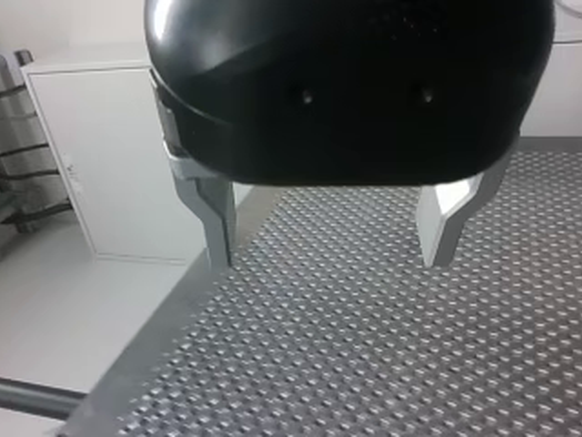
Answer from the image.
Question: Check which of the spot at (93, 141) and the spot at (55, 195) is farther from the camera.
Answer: The spot at (55, 195).

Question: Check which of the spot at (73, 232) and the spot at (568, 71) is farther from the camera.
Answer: The spot at (73, 232).

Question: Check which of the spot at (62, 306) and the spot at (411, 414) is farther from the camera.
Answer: The spot at (62, 306).

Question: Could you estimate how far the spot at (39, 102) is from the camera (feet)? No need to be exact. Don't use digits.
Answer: Six feet.

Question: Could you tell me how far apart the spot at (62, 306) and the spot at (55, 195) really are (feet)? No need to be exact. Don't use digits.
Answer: Two feet.

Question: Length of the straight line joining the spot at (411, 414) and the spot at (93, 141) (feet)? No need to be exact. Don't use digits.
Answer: Five feet.

